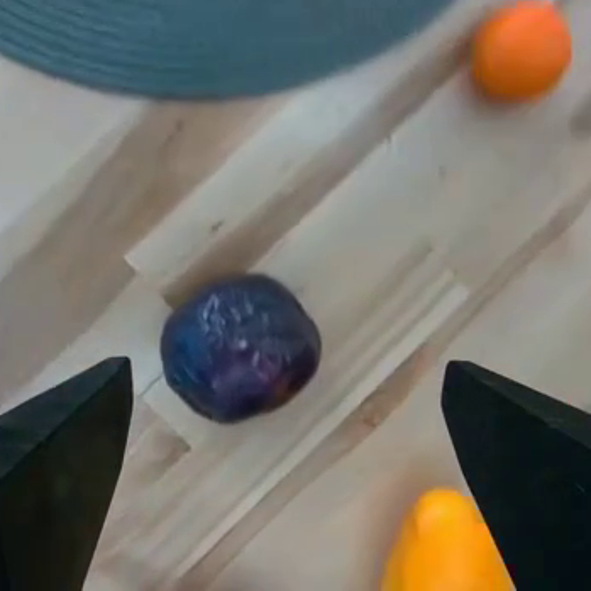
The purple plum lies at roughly 8.2 inches from the camera.
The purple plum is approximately 2.4 inches in width.
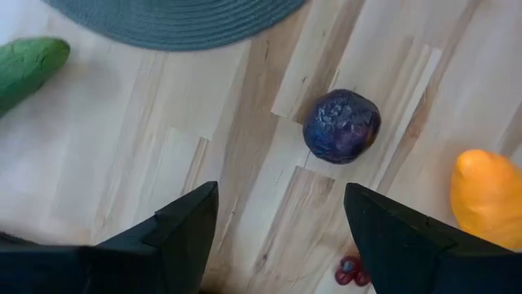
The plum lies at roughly 8.2 inches from the camera.
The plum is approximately 2.2 inches in width.
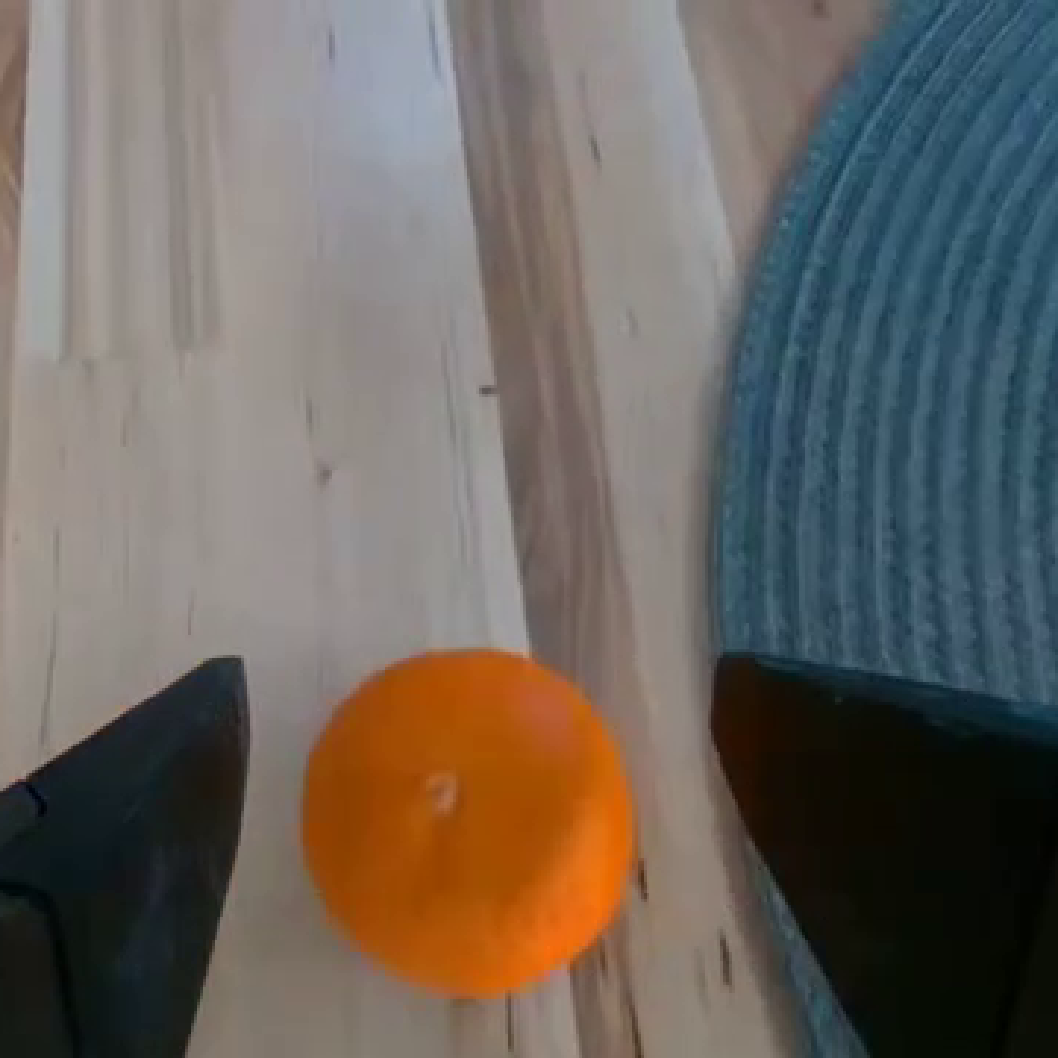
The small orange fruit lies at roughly 4.5 inches from the camera.
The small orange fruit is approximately 1.7 inches in width.
